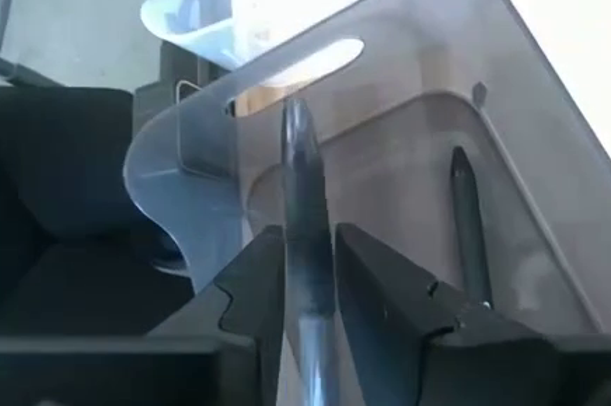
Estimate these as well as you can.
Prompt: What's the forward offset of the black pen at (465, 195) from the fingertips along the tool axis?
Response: 0.075 meters

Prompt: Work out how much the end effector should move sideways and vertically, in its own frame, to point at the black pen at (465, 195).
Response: right 0.072 meters; down 0.023 meters

